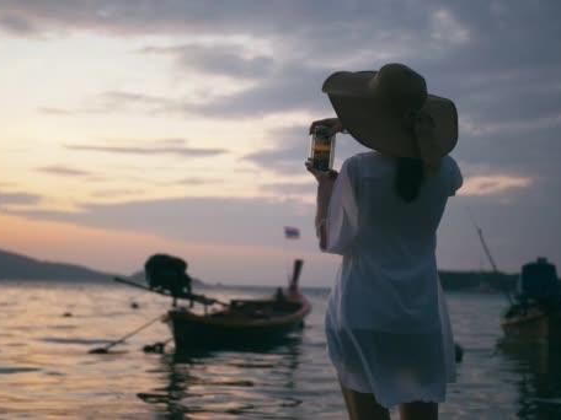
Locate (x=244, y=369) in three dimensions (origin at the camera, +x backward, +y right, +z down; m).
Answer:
(-17.58, -0.86, 3.79)

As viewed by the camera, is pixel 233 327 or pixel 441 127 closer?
pixel 441 127

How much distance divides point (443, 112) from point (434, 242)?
49 cm

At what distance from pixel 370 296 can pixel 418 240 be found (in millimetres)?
291

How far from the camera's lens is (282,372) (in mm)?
17178

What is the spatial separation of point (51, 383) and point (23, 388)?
81cm

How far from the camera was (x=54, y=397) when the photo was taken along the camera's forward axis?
12006 mm

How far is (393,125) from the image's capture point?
2.65 metres

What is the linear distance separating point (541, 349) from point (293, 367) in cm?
1014

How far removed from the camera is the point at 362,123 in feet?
8.65

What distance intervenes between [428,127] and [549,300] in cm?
2473

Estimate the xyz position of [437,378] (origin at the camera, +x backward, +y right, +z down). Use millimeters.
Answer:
(-2757, 591, 637)

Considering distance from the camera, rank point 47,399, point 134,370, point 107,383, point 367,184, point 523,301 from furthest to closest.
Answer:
point 523,301 → point 134,370 → point 107,383 → point 47,399 → point 367,184

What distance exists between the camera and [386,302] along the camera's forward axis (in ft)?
8.56

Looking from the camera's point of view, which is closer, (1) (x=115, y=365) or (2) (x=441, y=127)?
(2) (x=441, y=127)

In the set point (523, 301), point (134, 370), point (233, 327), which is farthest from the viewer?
point (523, 301)

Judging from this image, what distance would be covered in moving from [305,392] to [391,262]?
37.8 ft

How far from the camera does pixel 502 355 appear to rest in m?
24.1

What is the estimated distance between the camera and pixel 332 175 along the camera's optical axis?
281 cm

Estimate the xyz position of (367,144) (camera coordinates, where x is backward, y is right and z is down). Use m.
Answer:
(-2.61, 0.31, -0.23)

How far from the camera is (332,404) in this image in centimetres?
1207

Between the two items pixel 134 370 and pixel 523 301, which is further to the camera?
pixel 523 301

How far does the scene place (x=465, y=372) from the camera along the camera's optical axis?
18725 millimetres
